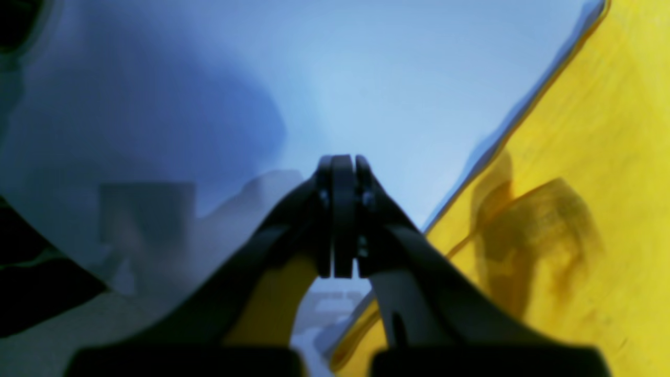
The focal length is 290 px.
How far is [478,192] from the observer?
16.5cm

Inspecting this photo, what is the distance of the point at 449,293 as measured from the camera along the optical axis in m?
0.060

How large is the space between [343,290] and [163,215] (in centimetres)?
10.9

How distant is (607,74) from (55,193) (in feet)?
1.067

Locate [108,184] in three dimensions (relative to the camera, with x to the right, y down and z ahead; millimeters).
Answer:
(-127, -4, 155)

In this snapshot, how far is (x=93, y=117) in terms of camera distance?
154 millimetres

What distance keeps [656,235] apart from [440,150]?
148mm

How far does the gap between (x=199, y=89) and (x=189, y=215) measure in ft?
0.229

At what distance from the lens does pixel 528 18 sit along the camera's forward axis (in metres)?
0.165

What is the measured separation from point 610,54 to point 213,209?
0.250 meters

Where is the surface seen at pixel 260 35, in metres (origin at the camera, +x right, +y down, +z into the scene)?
(-0.044, -0.087, 0.158)

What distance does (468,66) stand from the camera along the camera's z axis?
16.2cm

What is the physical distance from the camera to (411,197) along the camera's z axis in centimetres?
16.1

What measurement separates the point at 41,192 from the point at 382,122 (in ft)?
0.630

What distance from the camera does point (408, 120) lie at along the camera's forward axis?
16.0 centimetres

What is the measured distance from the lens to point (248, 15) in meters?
0.158

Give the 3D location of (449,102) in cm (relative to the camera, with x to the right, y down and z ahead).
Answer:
(6.2, -5.0, 16.1)

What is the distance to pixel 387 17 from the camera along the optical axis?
0.161 metres
